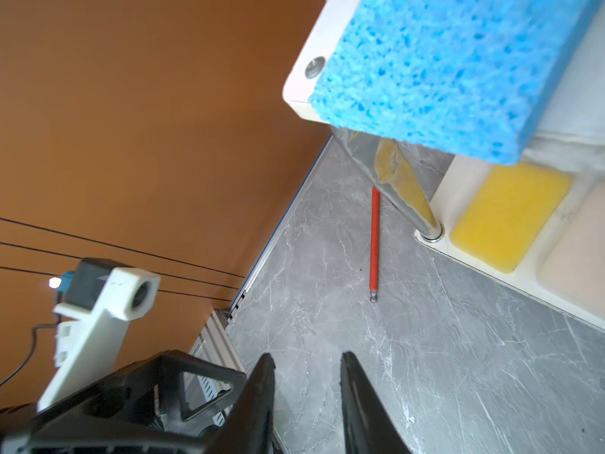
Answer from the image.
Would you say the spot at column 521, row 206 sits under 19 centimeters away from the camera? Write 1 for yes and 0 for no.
0

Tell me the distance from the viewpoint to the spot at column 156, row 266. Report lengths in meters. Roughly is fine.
0.54 meters or so.

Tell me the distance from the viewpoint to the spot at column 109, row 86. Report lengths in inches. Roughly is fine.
Estimated at 15 inches.

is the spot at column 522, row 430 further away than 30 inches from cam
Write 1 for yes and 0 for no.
0

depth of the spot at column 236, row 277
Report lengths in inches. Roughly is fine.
Depth: 27 inches.

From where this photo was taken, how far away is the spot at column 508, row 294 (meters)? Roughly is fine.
Somewhere near 0.33 meters.

